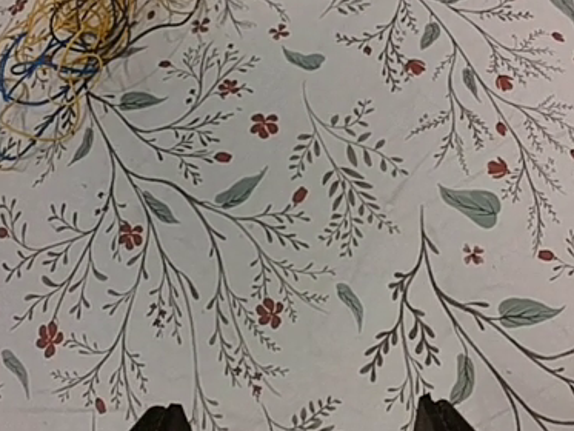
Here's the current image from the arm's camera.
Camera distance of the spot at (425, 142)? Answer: about 0.271m
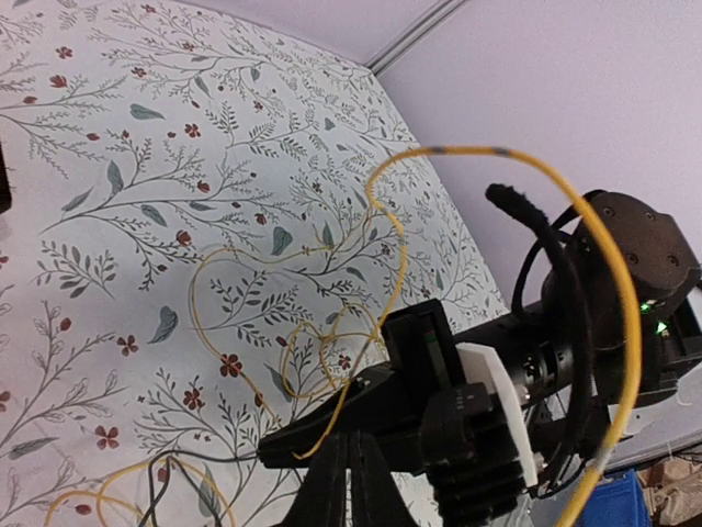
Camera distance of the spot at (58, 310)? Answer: about 0.162m
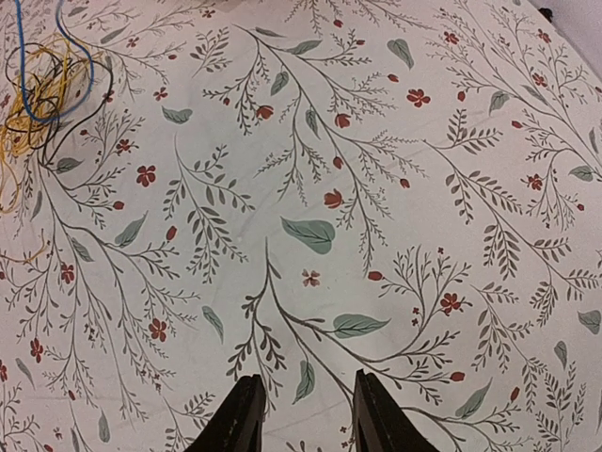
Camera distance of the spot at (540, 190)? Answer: about 0.190m
